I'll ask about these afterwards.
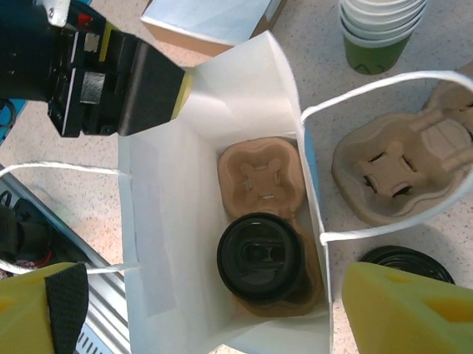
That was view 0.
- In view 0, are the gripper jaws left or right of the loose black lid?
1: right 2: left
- 2
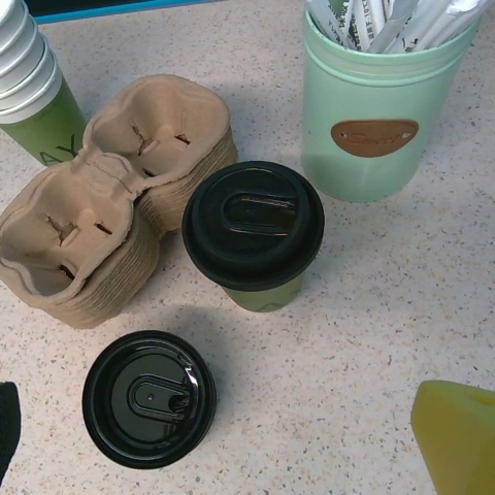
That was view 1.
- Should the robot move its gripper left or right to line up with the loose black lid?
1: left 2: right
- 1
